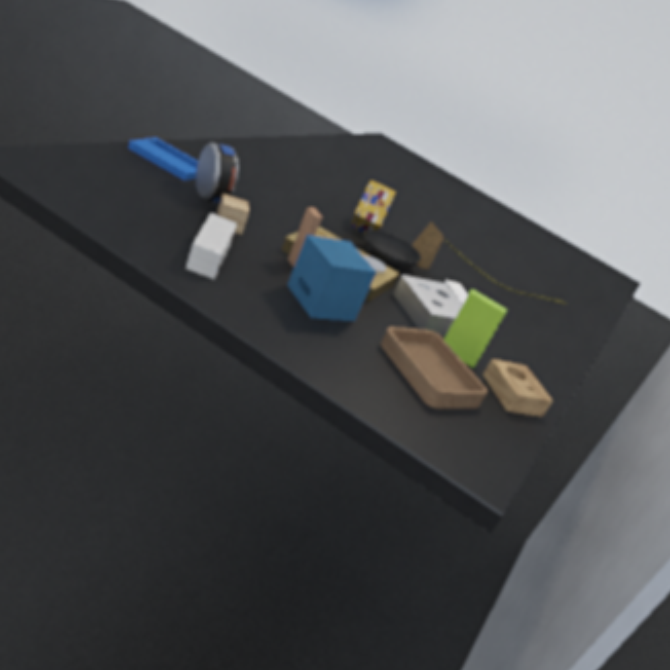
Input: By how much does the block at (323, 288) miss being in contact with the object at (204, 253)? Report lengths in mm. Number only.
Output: 92
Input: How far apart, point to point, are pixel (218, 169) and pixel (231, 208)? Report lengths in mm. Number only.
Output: 71
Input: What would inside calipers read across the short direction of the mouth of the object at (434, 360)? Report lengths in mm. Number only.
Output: 80
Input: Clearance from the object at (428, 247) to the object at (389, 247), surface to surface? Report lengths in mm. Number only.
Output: 20
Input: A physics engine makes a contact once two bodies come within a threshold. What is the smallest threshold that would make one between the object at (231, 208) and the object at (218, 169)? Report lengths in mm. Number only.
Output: 19
